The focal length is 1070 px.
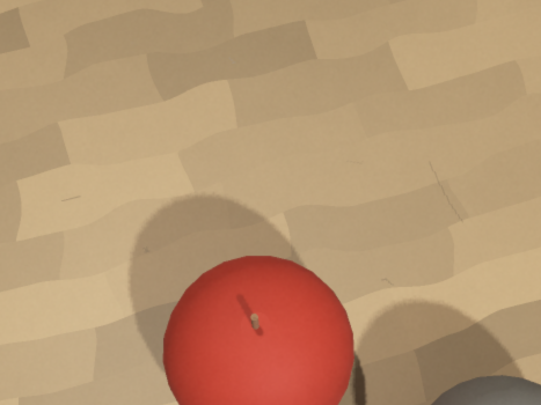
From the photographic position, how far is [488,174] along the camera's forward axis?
0.458 metres

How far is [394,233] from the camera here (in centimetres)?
44.8

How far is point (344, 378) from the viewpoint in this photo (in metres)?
0.382

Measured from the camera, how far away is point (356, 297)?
438 millimetres

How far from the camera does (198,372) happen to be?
1.210 feet

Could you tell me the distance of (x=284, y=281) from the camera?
0.378m

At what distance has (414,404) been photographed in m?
0.420

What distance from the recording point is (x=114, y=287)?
44.2cm

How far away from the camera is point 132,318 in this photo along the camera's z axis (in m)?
0.437
